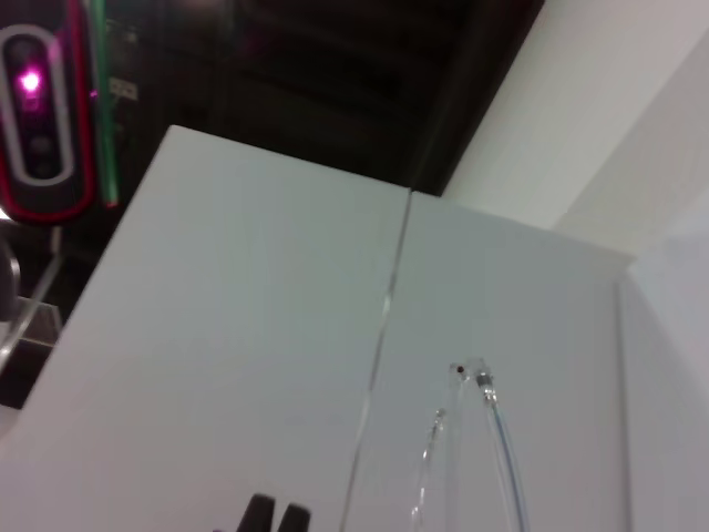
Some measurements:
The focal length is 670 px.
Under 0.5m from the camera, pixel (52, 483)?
No

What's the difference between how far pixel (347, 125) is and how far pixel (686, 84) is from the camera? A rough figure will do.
1.9m

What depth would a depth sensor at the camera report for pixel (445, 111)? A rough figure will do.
2.7m

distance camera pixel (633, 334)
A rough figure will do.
1.0m

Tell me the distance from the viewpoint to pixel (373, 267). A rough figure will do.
0.9m

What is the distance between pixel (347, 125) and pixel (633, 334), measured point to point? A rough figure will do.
2.3m

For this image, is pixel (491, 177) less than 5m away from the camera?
Yes

